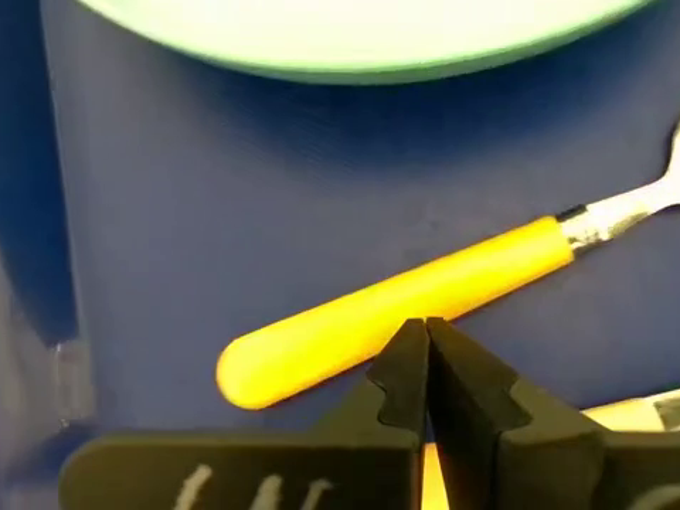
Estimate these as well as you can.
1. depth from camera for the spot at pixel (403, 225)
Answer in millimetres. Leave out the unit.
127
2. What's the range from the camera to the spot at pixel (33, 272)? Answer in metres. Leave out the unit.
0.147
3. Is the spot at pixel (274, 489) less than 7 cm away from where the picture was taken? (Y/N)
Y
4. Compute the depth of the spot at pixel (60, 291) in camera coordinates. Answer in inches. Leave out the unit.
5.7
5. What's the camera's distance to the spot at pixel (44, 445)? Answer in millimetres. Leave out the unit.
136
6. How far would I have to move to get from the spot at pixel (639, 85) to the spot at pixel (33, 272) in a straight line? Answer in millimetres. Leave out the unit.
187
